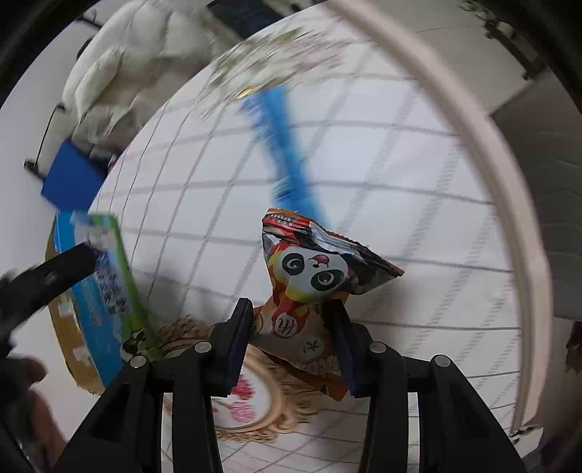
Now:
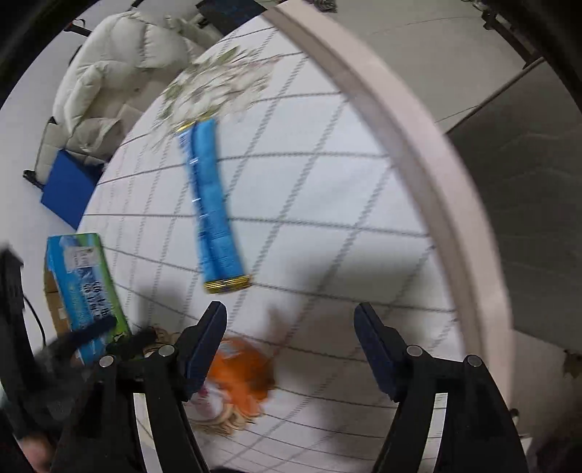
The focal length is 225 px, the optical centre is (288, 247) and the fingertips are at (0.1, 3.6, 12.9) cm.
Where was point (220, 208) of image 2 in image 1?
[298, 171]
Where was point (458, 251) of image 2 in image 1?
[510, 219]
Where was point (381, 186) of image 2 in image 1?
[455, 160]
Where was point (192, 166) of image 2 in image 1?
[264, 127]
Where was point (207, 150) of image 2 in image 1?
[281, 114]
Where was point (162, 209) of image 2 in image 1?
[212, 177]
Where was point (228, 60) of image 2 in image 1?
[291, 39]
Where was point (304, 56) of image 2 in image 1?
[374, 43]
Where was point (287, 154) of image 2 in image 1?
[368, 124]
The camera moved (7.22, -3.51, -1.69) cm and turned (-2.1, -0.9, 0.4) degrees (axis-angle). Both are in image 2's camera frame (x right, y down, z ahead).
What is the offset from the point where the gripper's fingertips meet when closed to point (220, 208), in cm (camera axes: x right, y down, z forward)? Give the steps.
Same point in image 1: (298, 171)
Lens distortion: small
Corrected for the turn = (298, 171) rotated by (2.1, 0.9, -0.4) degrees = (301, 162)
Parallax in x = 301 − 220 = 81 px
Pixels from centre = 301 − 288 = 13 px
Depth = (focal length × move right − pixels from centre × move ahead) / parallax = (225 × 7.22 − 13 × (-1.69)) / 81 = (1624.5 − (-21.97)) / 81 = 1646.47 / 81 = 20.3 cm
Right of the camera ≈ -6.4 cm
Down from the camera ≈ -3.7 cm
From the fingertips = (right, down, depth) − fingertips = (-6.4, -3.7, 20.3) − (0.1, 3.6, 12.9) = (-6.5, -7.3, 7.4) cm
If I closed now, would that point be between the fingertips? no
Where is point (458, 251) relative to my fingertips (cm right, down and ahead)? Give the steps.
Same point in image 1: (510, 219)
Lens distortion: too large to triangulate
Depth ≈ 13.6 cm
Right of the camera ≈ 13.0 cm
Down from the camera ≈ 0.3 cm
From the fingertips = (right, down, depth) − fingertips = (13.0, 0.3, 13.6) − (0.1, 3.6, 12.9) = (12.9, -3.3, 0.7) cm
If I closed now, would that point be between the fingertips? no
